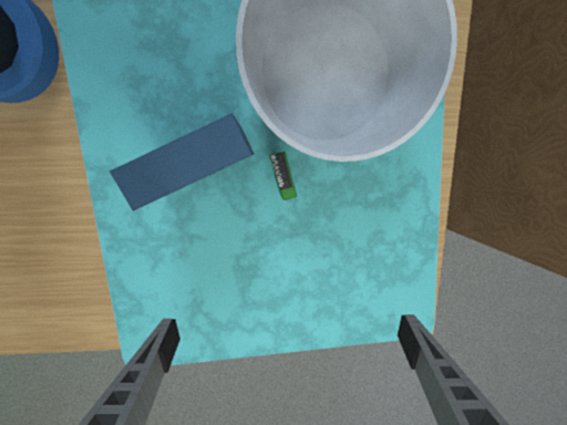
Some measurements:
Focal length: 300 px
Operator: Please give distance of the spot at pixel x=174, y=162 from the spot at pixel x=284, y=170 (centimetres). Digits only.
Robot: 9
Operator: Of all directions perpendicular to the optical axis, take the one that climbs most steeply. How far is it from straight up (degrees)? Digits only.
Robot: 78
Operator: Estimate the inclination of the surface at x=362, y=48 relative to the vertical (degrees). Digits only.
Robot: 90
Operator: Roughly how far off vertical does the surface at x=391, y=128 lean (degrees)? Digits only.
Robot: 11
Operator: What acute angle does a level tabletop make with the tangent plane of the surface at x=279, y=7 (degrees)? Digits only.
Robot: 78
